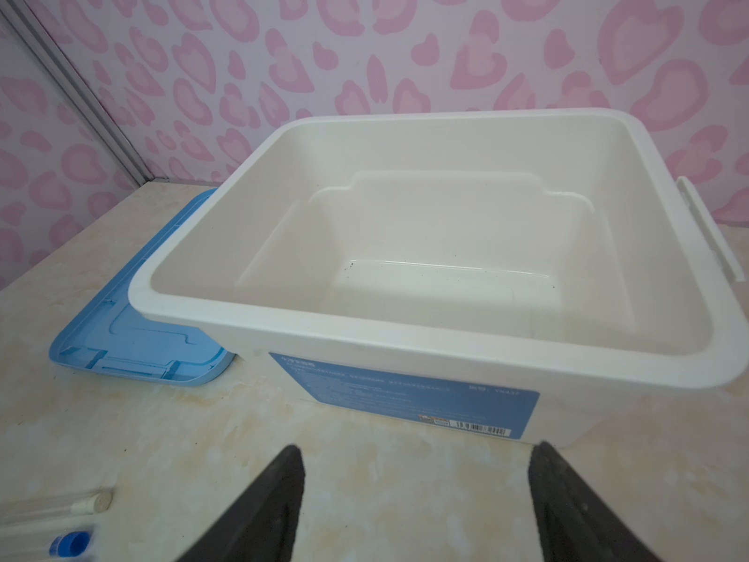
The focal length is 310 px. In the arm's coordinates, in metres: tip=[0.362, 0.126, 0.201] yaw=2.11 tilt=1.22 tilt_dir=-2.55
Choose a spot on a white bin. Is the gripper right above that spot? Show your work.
White bin: pixel (473, 272)
Where the gripper would land: (445, 541)
Offset right in the picture ≈ 0.055 m
Offset up in the picture ≈ 0.247 m
Picture right, in the arm's axes = (cos(yaw), sin(yaw)) = (cos(2.11), sin(2.11)) = (-0.513, 0.858)
Picture up, in the arm's axes = (-sin(yaw), cos(yaw)) = (-0.858, -0.513)
Move = offset right · picture right + offset up · picture up = 0.055 · (-0.513, 0.858) + 0.247 · (-0.858, -0.513) = (-0.240, -0.080) m
Goal = tip + move = (0.362, 0.126) + (-0.240, -0.080) = (0.122, 0.046) m
Distance to move = √((-0.240)² + (-0.080)²) = 0.253 m
Lined up (within 0.02 m)? 0.253 ≥ 0.02, so no
